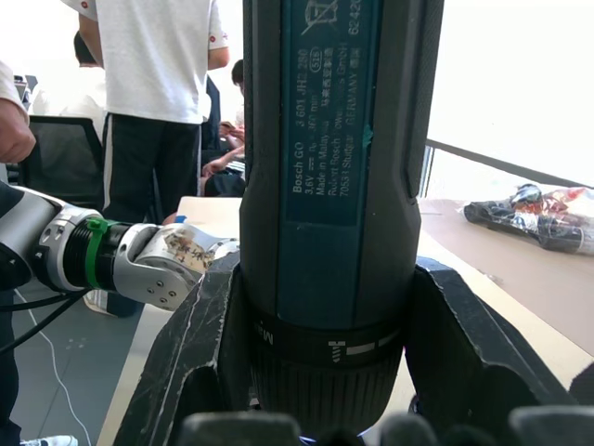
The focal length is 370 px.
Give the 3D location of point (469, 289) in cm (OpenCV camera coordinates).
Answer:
(3.3, 1.3, 7.1)

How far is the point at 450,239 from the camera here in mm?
573

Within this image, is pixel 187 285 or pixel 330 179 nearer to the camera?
pixel 330 179

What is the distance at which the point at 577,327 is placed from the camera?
0.36 m

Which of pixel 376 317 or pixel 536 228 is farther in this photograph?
pixel 536 228

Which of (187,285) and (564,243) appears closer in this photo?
(187,285)

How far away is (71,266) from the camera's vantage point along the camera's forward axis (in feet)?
0.92

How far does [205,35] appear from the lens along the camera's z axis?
1.22m

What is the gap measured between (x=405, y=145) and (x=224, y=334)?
45 mm

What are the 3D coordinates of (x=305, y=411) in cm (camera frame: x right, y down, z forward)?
(0.2, 4.2, 8.1)

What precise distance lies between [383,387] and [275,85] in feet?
0.23

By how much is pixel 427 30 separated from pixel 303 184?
33mm

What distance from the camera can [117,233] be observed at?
28.4cm

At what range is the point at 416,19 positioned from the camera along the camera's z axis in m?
0.06

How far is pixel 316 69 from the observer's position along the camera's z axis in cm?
5.9

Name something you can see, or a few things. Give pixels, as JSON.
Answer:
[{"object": "person", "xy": [152, 103]}]

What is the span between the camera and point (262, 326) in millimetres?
76

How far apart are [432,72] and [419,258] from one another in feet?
0.13
